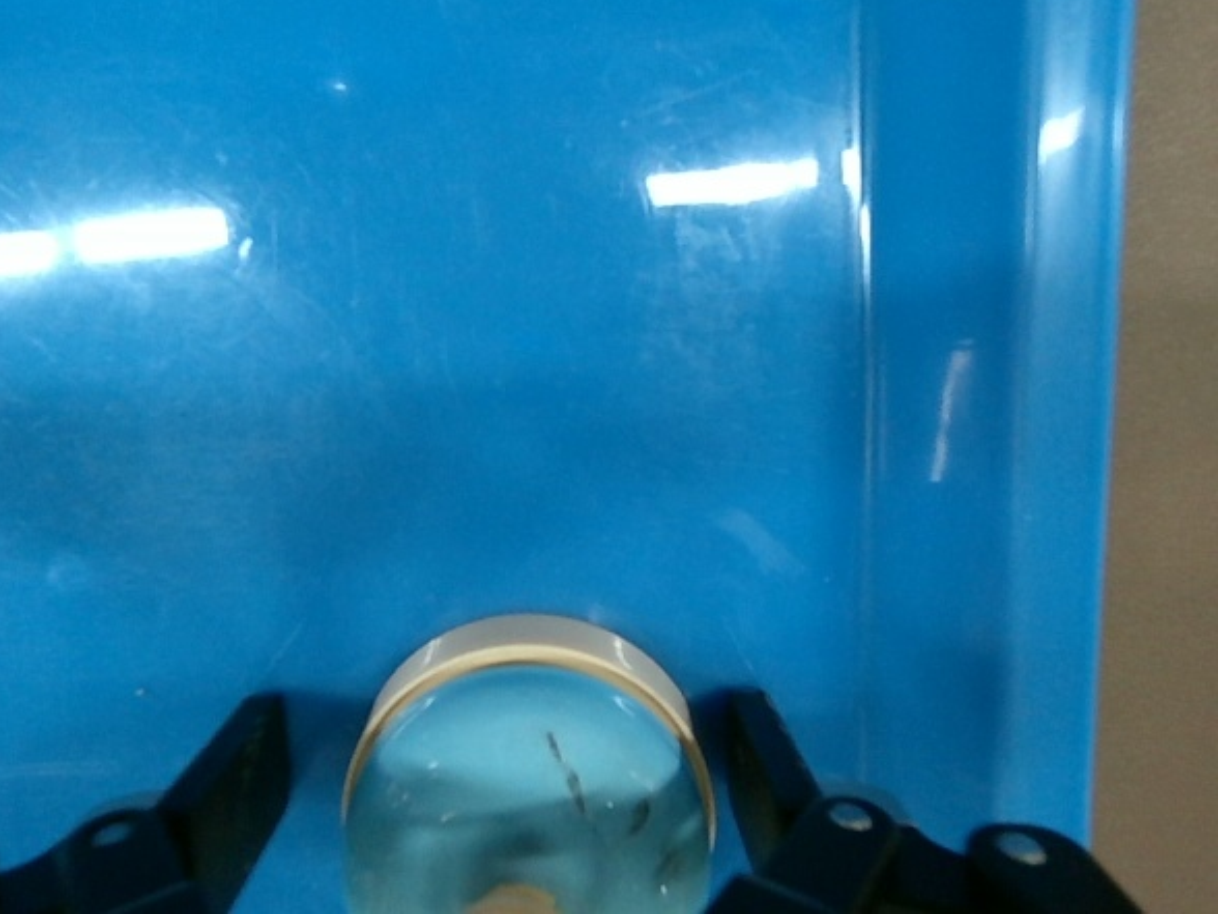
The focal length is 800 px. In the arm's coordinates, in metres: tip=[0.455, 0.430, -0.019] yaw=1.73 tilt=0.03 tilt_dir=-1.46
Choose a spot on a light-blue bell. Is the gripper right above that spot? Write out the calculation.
Light-blue bell: pixel (531, 759)
Where the gripper would land: (507, 711)
Gap right in the picture ≈ 0.007 m
Gap up in the picture ≈ 0.015 m (measured in the arm's xy plane; from this camera angle, the point appears below the landing spot)
Picture right, in the arm's axes = (cos(yaw), sin(yaw)) = (cos(1.73), sin(1.73)) = (-0.159, 0.987)
Picture up, in the arm's axes = (-sin(yaw), cos(yaw)) = (-0.987, -0.159)
Move = gap right * picture right + gap up * picture up = 0.007 * (-0.159, 0.987) + 0.015 * (-0.987, -0.159) = (-0.016, 0.005) m
Goal = tip + move = (0.455, 0.430) + (-0.016, 0.005) = (0.439, 0.435) m
Distance to move = sqrt((-0.016)^2 + 0.005^2) = 0.017 m
Lined up (within 0.02 m)? 0.017 < 0.02, so yes
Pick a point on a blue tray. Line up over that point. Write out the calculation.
Blue tray: pixel (516, 293)
Where the gripper would land: (507, 711)
Gap right in the picture ≈ 0.005 m
Gap up in the picture ≈ 0.084 m
Picture right, in the arm's axes = (cos(yaw), sin(yaw)) = (cos(1.73), sin(1.73)) = (-0.159, 0.987)
Picture up, in the arm's axes = (-sin(yaw), cos(yaw)) = (-0.987, -0.159)
Move = gap right * picture right + gap up * picture up = 0.005 * (-0.159, 0.987) + 0.084 * (-0.987, -0.159) = (-0.084, -0.008) m
Goal = tip + move = (0.455, 0.430) + (-0.084, -0.008) = (0.371, 0.422) m
Distance to move = sqrt((-0.084)^2 + (-0.008)^2) = 0.084 m
Lined up before the move (within 0.02 m)? 0.084 >= 0.02, so no
